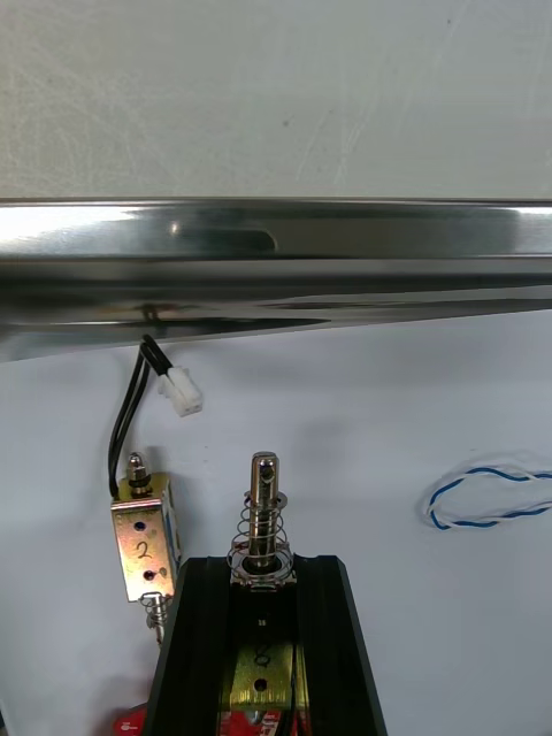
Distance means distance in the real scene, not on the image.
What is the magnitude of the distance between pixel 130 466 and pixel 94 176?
76mm

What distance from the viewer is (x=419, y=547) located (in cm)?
14.5

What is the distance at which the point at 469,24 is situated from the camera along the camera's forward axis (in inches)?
4.59

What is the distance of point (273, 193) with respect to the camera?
12.0cm

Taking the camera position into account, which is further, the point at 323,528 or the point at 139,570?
the point at 323,528

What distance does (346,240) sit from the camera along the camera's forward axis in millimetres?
92

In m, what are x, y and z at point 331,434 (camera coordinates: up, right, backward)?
(-0.023, 0.020, -0.134)

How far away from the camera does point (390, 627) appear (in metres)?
0.15

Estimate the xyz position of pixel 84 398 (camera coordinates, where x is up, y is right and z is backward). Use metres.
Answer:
(-0.011, -0.049, -0.123)

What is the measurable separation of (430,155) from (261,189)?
4.7cm

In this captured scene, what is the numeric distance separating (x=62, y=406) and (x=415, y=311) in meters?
0.10

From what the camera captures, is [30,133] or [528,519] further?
[528,519]

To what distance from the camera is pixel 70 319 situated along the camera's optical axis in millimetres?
117

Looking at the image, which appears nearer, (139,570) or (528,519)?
(139,570)

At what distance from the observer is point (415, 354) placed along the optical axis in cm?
13.2

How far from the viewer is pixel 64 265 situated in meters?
0.09

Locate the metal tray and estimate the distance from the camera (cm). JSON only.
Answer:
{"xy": [277, 243], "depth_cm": 9.1}
